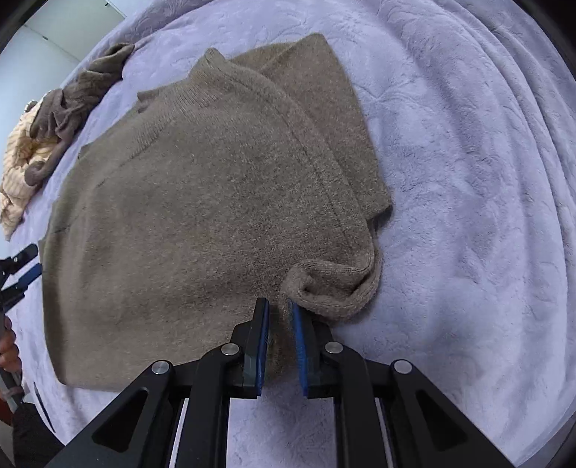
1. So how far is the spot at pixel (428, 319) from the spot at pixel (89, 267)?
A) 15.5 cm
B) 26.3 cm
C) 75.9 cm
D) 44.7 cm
B
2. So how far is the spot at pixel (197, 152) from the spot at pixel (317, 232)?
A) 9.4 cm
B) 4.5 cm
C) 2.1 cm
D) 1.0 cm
A
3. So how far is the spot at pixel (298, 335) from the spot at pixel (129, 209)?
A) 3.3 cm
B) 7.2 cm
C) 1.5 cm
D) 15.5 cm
D
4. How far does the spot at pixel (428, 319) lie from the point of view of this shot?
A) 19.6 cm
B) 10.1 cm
B
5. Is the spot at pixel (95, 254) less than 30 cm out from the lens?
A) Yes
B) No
A
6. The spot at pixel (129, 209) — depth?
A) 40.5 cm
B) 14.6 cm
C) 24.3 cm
B
